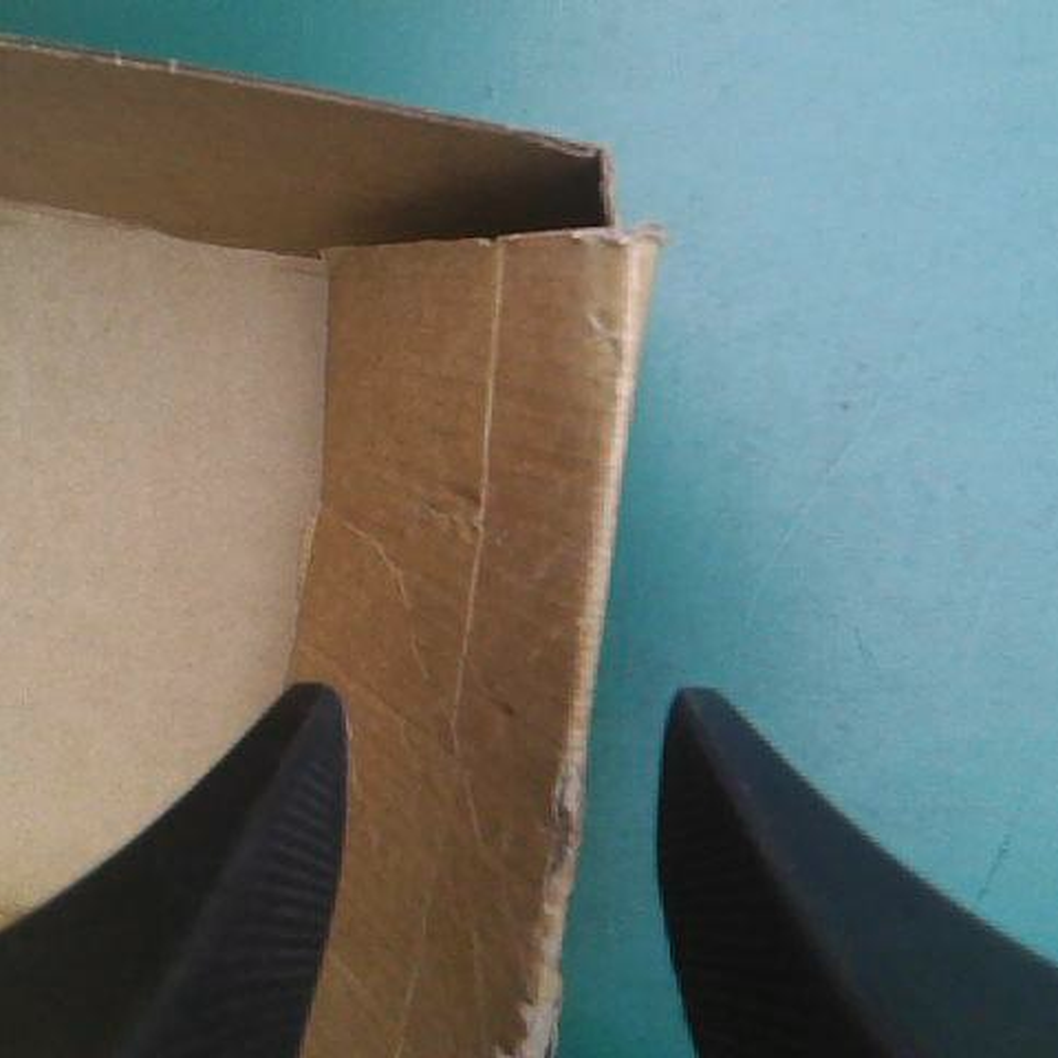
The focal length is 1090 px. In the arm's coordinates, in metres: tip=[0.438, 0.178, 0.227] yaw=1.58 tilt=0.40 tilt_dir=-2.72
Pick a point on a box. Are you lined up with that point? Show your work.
Box: pixel (210, 391)
Where the gripper would land: (585, 616)
Gap right in the picture: about -0.091 m
Gap up in the picture: about 0.051 m
Picture right, in the arm's axes = (cos(yaw), sin(yaw)) = (cos(1.58), sin(1.58)) = (-0.009, 1.000)
Picture up, in the arm's axes = (-sin(yaw), cos(yaw)) = (-1.000, -0.009)
Move = gap right * picture right + gap up * picture up = -0.091 * (-0.009, 1.000) + 0.051 * (-1.000, -0.009) = (-0.050, -0.091) m
Goal = tip + move = (0.438, 0.178) + (-0.050, -0.091) = (0.388, 0.087) m
Length of the move = sqrt((-0.050)^2 + (-0.091)^2) = 0.104 m
Lined up (within 0.02 m)? 0.104 >= 0.02, so no
